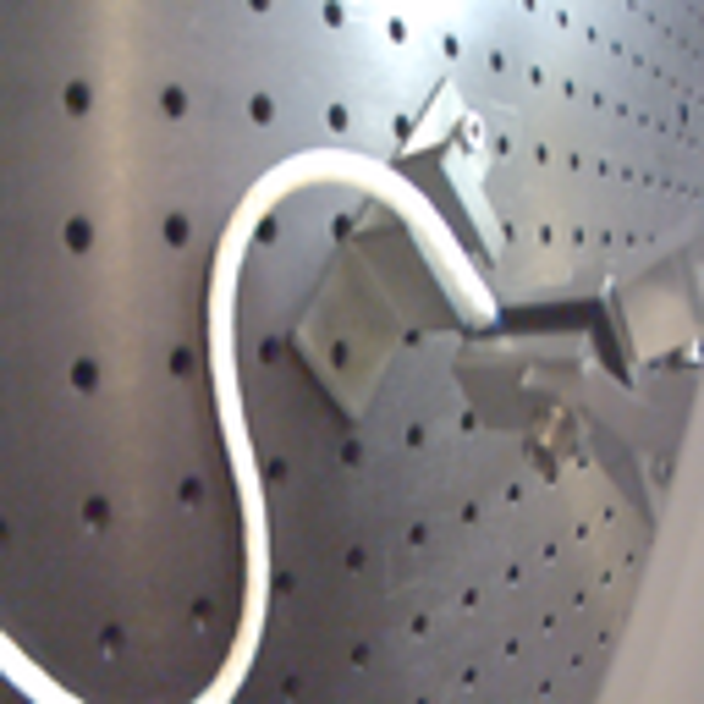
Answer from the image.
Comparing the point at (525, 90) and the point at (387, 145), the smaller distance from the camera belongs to the point at (387, 145).
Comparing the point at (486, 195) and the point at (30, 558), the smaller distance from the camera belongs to the point at (30, 558).
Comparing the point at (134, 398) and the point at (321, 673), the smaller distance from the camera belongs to the point at (134, 398).
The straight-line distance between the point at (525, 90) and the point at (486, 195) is 4.3 centimetres.
